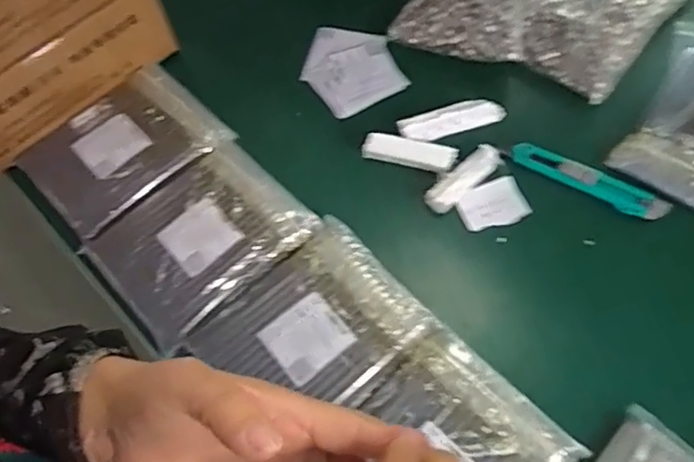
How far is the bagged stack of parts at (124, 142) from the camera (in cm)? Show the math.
Opposite edges: (49, 202), (196, 99)
Actual size across the view ≈ 18.8 cm
Apparent size = √((196 - 49)² + (202 - 99)²) = 179 px
Focal length ≈ 610 px
Depth = focal length × actual size / apparent size = 610 × 18.8 / 179 = 64.1 cm
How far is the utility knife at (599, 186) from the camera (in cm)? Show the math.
Opposite edges: (511, 147), (666, 214)
Actual size across the view ≈ 16.3 cm
Apparent size = √((666 - 511)² + (214 - 147)²) = 169 px
Depth = focal length × actual size / apparent size = 610 × 16.3 / 169 = 58.8 cm
